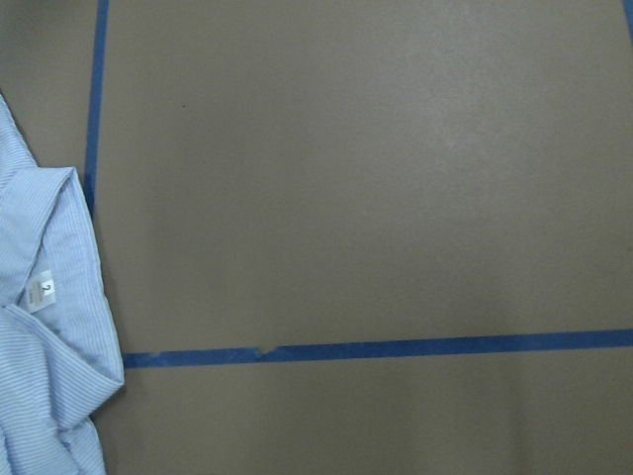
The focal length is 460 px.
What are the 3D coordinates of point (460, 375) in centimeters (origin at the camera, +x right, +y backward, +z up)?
(8.5, -27.3, -8.3)

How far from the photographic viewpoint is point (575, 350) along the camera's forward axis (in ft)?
0.879

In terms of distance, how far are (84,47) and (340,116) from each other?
22.3cm

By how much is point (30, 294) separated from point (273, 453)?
0.672 ft

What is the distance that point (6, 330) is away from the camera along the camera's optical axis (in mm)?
317

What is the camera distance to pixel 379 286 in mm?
291

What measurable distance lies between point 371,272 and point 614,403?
0.156 metres

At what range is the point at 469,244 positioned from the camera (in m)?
0.290

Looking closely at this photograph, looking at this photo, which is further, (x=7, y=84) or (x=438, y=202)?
(x=7, y=84)

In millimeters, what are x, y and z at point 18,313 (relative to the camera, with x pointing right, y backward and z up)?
(-209, -318, -54)

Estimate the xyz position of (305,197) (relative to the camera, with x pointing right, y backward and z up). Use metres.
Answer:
(-0.009, -0.314, 0.026)

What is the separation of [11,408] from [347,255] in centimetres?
24.7

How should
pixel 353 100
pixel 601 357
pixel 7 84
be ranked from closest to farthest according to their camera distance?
pixel 601 357 < pixel 353 100 < pixel 7 84

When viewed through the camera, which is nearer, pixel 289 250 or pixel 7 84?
pixel 289 250

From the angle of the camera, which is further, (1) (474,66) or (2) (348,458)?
(1) (474,66)

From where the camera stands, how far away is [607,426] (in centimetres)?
25.6

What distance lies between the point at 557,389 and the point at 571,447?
3.2 cm

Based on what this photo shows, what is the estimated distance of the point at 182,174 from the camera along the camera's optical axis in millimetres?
333

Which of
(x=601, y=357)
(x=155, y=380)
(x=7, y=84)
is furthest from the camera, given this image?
(x=7, y=84)

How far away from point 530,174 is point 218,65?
23.8cm

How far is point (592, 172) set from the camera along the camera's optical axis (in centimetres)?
29.0

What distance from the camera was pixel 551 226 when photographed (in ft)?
0.939

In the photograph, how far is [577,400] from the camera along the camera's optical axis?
26.2 centimetres
